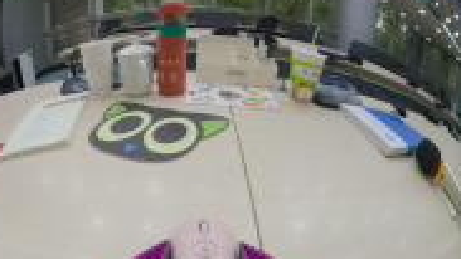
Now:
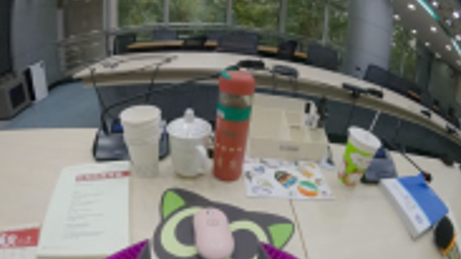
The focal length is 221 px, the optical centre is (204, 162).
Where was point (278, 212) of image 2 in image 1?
[213, 112]
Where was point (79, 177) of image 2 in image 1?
[45, 105]
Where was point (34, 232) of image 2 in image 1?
[0, 146]
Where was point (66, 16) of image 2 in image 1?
[53, 7]
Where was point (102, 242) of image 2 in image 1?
[48, 137]
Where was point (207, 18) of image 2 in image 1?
[193, 3]
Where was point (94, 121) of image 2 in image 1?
hidden
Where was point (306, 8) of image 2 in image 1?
out of view
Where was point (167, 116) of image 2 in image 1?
hidden
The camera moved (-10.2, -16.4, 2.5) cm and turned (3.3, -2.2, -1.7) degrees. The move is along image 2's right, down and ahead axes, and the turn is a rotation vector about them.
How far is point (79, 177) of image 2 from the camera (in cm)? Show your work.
Match in image 1: (45, 105)
Lens distortion: too large to triangulate
Estimated depth ~ 43.9 cm
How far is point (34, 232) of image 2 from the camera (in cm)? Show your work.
Match in image 1: (0, 146)
Lens distortion: too large to triangulate
Estimated depth ~ 30.7 cm
